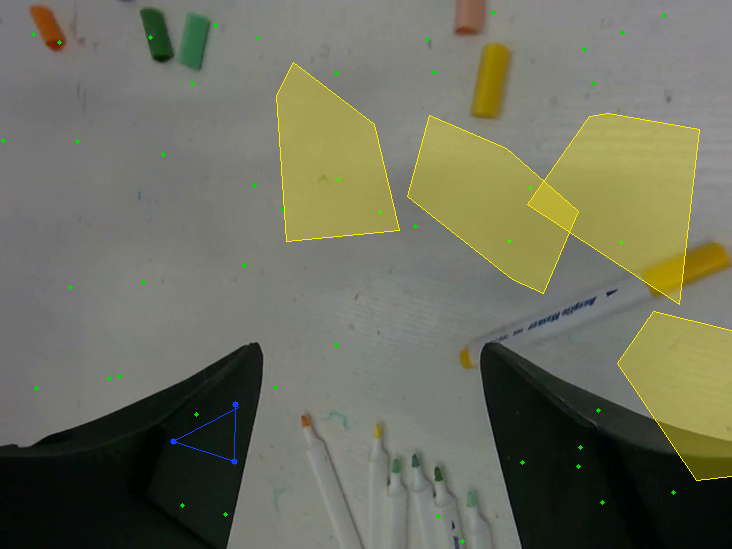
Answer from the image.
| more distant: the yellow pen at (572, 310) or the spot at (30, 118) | spot at (30, 118) |
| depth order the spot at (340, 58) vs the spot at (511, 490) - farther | spot at (340, 58) |
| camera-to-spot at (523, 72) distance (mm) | 203 |
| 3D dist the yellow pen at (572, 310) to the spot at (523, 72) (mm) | 112 |
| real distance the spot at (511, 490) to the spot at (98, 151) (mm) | 363 |
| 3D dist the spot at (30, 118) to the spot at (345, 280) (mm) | 316 |
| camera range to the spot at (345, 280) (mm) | 263 |
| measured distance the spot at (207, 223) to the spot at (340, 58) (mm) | 139 |
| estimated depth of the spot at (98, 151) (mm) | 337 |
